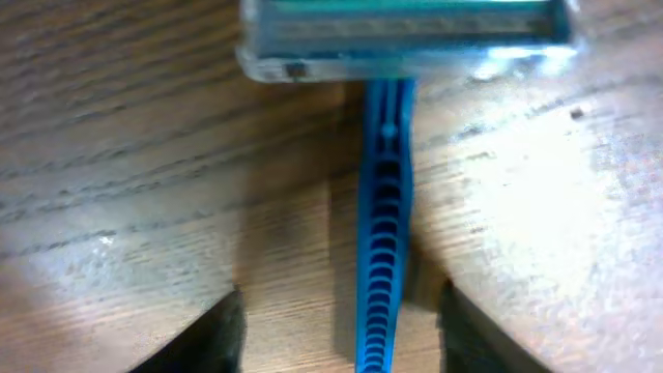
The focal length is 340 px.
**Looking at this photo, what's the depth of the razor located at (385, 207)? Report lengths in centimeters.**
Looking through the camera, the razor located at (385, 207) is about 7.1 cm away.

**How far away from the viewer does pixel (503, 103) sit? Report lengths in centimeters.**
Pixel (503, 103) lies at roughly 6.7 cm from the camera.

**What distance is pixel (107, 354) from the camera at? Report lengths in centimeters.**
The camera sees pixel (107, 354) at a depth of 11.4 cm.

